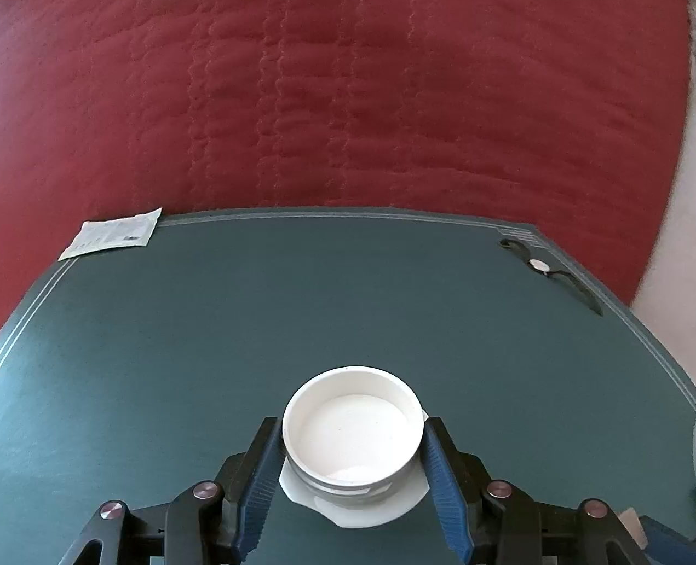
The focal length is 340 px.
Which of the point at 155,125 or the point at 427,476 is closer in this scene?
the point at 427,476

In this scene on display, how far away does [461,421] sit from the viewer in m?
0.192

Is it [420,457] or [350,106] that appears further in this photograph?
[350,106]

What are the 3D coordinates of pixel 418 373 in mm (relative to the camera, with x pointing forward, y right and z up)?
(227, 50, -63)

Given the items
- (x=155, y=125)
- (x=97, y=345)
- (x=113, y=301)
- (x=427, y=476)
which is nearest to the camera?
(x=427, y=476)

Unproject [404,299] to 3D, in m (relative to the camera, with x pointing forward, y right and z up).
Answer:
(0.306, 0.052, -0.015)

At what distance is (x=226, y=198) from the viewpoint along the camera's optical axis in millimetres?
466

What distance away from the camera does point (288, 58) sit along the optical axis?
0.389 metres

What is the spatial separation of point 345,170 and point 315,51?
0.189 metres

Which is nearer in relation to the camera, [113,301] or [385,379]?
[385,379]

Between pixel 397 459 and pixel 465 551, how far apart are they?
0.047 metres

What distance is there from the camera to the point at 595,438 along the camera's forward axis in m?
0.178

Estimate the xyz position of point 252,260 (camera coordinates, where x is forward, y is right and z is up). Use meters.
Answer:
(0.346, -0.099, 0.025)

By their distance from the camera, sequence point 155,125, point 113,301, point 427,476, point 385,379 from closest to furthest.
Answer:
point 427,476
point 385,379
point 113,301
point 155,125

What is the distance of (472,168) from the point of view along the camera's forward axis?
50.5cm

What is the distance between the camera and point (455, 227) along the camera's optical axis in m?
0.484

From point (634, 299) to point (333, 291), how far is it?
37.38 inches

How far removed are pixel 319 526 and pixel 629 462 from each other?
224mm

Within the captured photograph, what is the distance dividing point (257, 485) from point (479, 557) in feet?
0.196

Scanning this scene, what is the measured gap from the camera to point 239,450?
0.162m

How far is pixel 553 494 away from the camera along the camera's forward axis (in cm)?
14.3

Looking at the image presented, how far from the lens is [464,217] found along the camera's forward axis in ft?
1.747

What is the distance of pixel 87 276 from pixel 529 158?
670 millimetres
